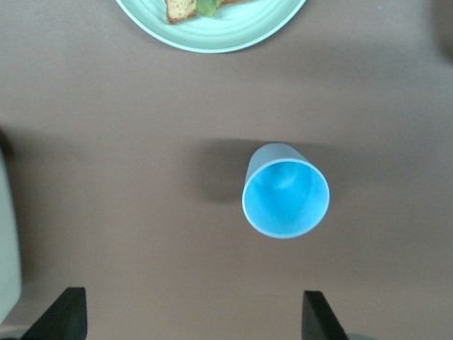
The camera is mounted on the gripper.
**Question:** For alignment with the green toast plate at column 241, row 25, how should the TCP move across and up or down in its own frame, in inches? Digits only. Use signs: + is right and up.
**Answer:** [1.2, 7.2]

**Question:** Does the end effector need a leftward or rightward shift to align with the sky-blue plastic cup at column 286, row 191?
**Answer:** right

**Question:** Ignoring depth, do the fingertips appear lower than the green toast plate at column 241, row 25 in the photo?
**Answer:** yes

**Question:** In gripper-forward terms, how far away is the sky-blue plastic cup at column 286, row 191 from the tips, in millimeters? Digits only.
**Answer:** 241

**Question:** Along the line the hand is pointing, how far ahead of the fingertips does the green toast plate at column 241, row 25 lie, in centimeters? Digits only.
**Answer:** 19.6

